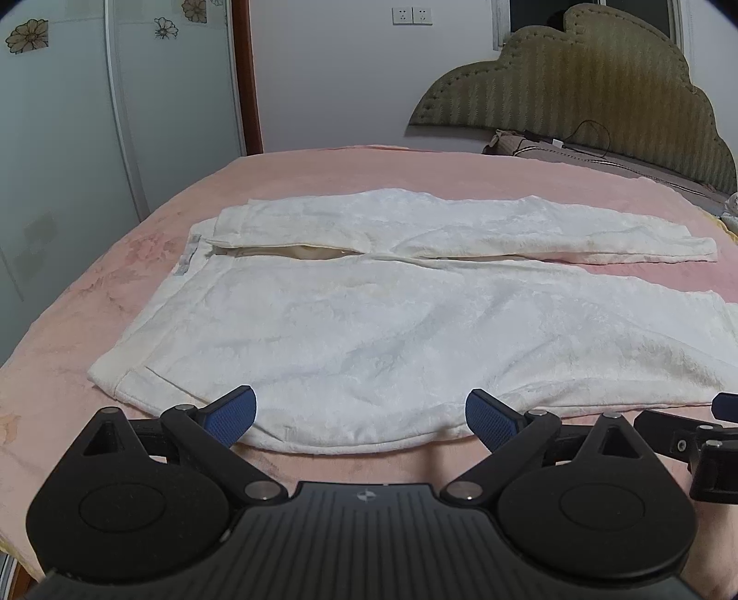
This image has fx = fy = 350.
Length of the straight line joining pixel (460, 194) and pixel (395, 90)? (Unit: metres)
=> 1.16
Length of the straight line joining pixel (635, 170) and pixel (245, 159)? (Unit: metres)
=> 1.62
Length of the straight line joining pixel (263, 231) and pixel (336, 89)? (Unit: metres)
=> 1.41
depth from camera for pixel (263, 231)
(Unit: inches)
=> 13
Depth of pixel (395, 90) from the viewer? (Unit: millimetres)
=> 1344
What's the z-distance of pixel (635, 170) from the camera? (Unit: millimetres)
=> 1132
